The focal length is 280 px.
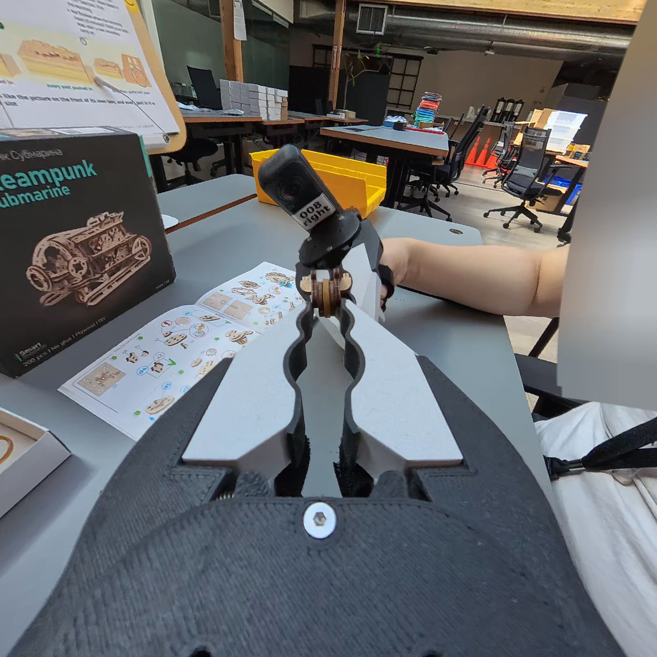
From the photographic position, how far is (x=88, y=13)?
13.91 inches

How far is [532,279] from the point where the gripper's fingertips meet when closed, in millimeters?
354

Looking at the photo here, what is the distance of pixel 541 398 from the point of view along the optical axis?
1.712ft

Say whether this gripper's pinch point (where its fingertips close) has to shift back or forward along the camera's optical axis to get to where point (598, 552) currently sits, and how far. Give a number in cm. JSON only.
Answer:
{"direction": "forward", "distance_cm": 8.5}

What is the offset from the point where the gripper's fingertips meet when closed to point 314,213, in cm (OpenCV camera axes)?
(-1.4, -10.4, 13.1)

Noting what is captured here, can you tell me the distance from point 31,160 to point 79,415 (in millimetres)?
197

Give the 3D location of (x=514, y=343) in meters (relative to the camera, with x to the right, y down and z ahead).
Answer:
(1.083, 0.087, 1.605)

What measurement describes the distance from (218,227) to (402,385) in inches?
22.24

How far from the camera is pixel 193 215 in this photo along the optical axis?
57.6 centimetres

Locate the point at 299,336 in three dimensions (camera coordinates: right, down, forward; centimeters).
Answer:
(-1.1, 0.3, 10.5)

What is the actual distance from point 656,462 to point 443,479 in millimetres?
299

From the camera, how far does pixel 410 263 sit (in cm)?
35.2

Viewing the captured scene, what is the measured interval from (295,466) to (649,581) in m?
0.284

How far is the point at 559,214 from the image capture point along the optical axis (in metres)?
4.253

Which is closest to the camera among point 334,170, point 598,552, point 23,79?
point 598,552

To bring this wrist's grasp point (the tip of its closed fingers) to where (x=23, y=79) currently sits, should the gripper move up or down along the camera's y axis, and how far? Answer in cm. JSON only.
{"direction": "up", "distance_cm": 25.8}

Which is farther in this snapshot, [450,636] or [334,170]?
[334,170]

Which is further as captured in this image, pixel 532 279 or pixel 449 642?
pixel 532 279

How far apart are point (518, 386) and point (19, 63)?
2.143 feet

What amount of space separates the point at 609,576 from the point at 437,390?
1.015 ft

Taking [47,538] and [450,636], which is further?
[47,538]

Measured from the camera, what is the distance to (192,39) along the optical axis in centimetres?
460.6

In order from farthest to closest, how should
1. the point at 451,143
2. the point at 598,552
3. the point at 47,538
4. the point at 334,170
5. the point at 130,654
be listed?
the point at 451,143 > the point at 334,170 > the point at 598,552 > the point at 47,538 > the point at 130,654

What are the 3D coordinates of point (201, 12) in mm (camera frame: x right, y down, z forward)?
(-2104, -5250, 4574)

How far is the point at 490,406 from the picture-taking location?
28.4cm

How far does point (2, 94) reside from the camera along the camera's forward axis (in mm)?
287

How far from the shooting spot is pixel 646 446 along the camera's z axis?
23.3 cm
